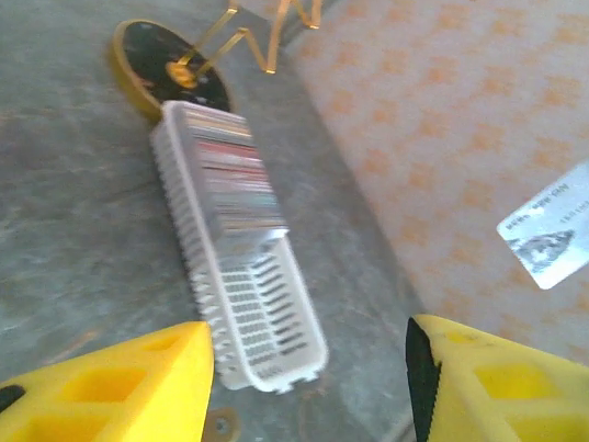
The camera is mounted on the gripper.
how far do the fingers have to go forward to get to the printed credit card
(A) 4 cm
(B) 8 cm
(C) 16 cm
(B)

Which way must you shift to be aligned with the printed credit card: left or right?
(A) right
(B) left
(A)

